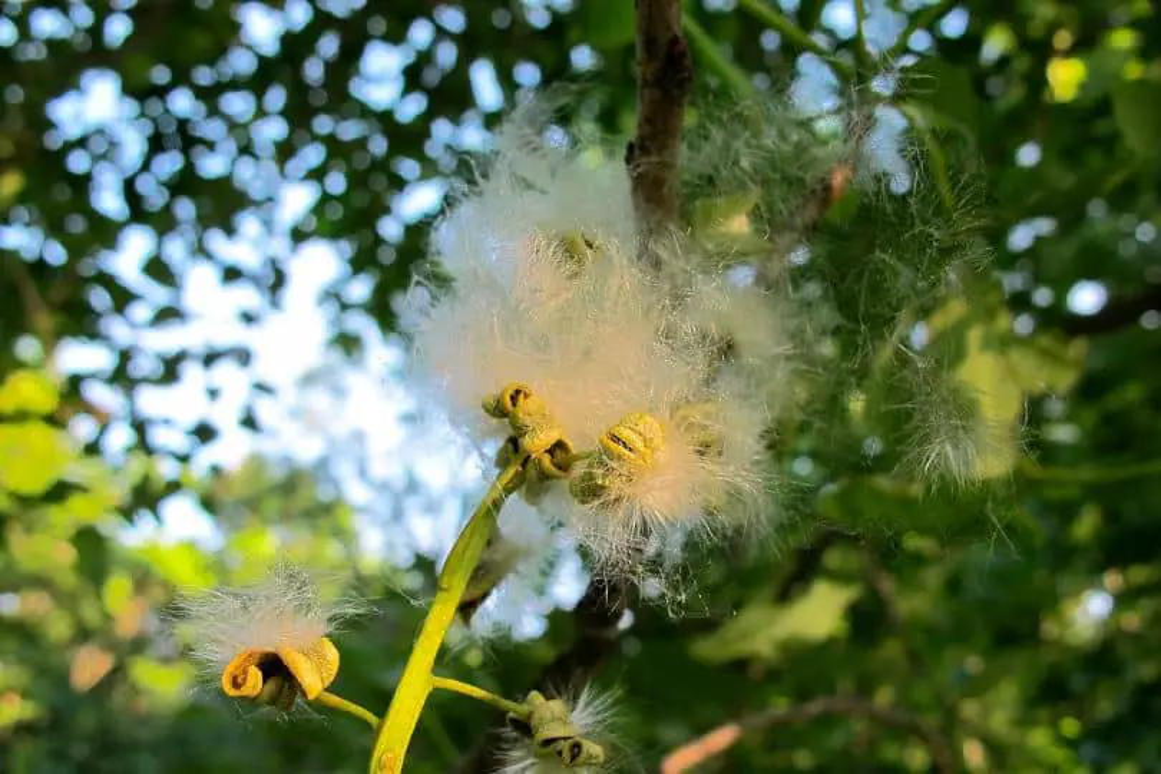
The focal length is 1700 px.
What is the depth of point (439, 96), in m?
0.390
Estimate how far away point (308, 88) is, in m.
0.412
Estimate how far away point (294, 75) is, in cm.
40.9
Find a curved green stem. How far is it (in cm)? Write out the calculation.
Location: (480, 695)
Edges: (432, 678), (528, 713)
Size in the image = √((528 − 432)² + (713 − 678)²) = 102 px
True size ≈ 1.0 cm
Depth = focal length × true size ÷ size in the image = 1700 × 1.0 ÷ 102 = 16.7 cm
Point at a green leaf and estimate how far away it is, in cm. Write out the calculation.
Location: (780, 625)
Edges: (694, 655), (860, 591)
Size in the image = √((860 − 694)² + (655 − 591)²) = 178 px
True size ≈ 3.6 cm
Depth = focal length × true size ÷ size in the image = 1700 × 3.6 ÷ 178 = 34.4 cm
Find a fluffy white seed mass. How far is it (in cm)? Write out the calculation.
Location: (595, 347)
Edges: (479, 179), (720, 532)
Size in the image = √((720 − 479)² + (532 − 179)²) = 427 px
True size ≈ 5.0 cm
Depth = focal length × true size ÷ size in the image = 1700 × 5.0 ÷ 427 = 19.9 cm
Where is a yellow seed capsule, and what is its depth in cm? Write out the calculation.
Location: (281, 672)
Edges: (221, 682), (337, 664)
Size in the image = √((337 − 221)² + (682 − 664)²) = 117 px
True size ≈ 1.1 cm
Depth = focal length × true size ÷ size in the image = 1700 × 1.1 ÷ 117 = 16.0 cm
